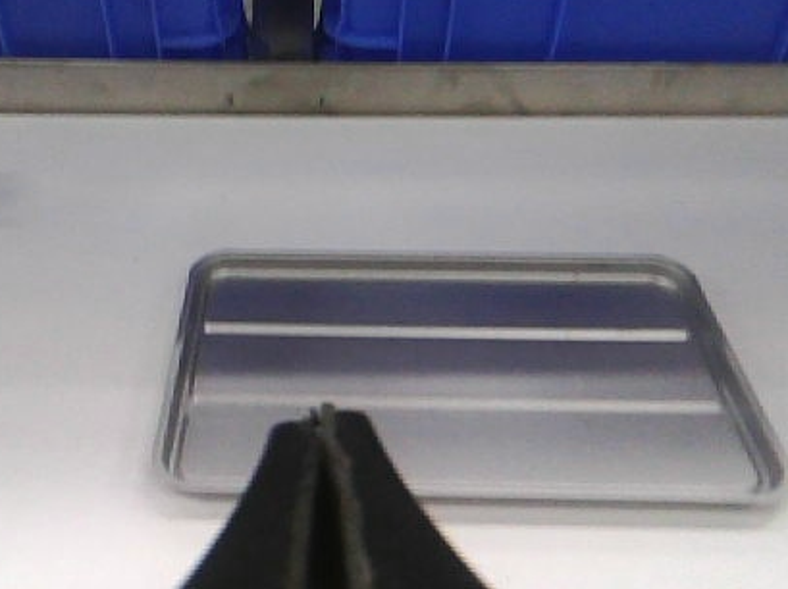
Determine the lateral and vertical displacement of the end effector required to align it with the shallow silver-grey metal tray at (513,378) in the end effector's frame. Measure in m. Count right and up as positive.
(0.083, -0.128)
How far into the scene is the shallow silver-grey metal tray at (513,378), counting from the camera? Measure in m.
0.400
